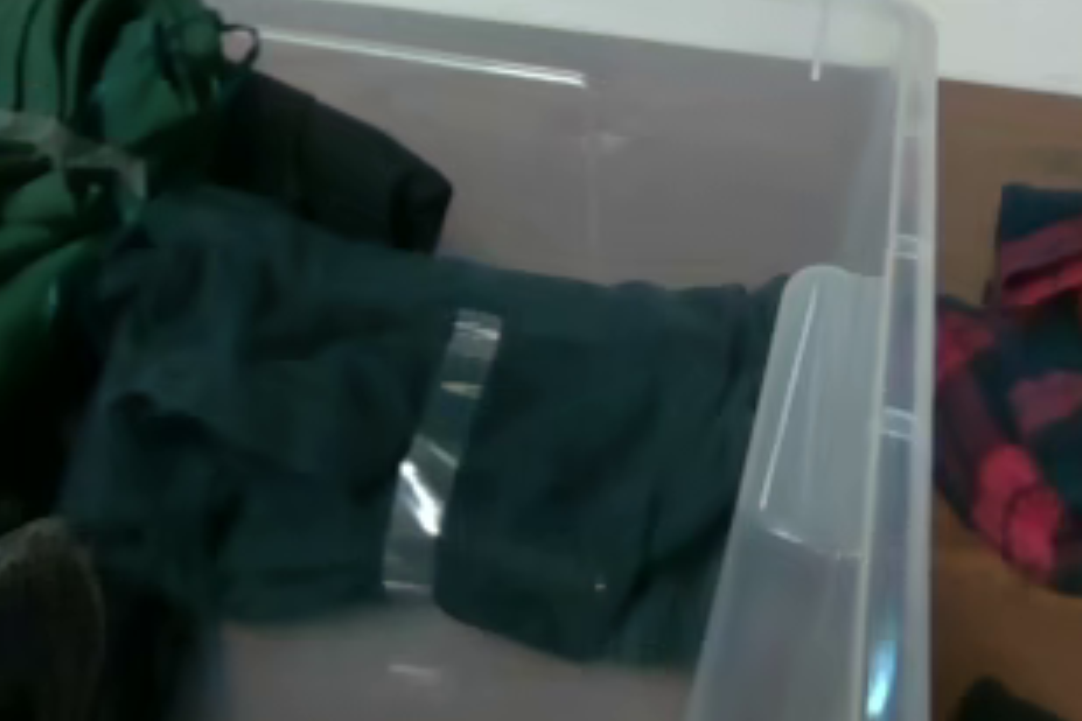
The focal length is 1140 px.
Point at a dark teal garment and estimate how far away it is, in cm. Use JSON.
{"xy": [271, 327], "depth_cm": 28.1}
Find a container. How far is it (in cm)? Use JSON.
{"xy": [670, 113], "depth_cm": 34.8}
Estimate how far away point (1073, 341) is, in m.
0.35
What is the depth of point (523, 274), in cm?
35.1
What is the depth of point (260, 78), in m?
0.36
